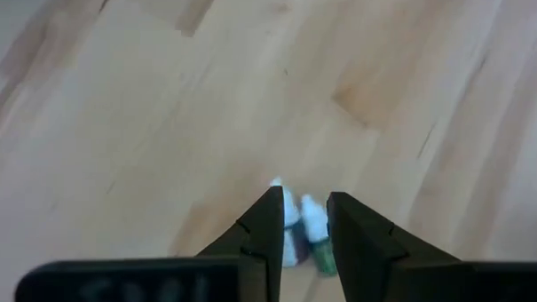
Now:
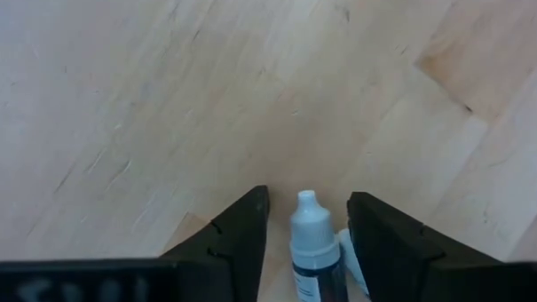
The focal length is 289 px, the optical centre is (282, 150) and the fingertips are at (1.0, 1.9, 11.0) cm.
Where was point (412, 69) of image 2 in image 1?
[329, 103]
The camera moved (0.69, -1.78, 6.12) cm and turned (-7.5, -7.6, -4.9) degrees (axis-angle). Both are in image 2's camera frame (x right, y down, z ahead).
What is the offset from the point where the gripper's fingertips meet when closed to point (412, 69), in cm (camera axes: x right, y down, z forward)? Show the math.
Match in image 1: (329, 103)
Lens distortion: small
Corrected for the turn = (329, 103) rotated by (7.5, 7.6, 4.9) degrees = (377, 67)
Shift in x = 377 - 412 = -35 px
Pixels from centre = 377 - 282 = 95 px
Depth = (focal length · move right - pixels from centre · move ahead) / shift = (289 · 0.69 - 95 · 6.12) / (-35) = (199.41 - 581.4) / (-35) = -381.99 / (-35) = 10.9 cm
Right of the camera = (x - centre x) · depth / focal length = (412 - 282) · 10.9 / 289 = 4.9 cm
Down from the camera = (y - centre y) · depth / focal length = (69 - 150) · 10.9 / 289 = -3.1 cm
From the fingertips = (right, down, depth) - fingertips = (4.9, -3.1, 10.9) - (1.0, 1.9, 11.0) = (3.9, -5.0, -0.1) cm
Is that point where the fingertips would close? no
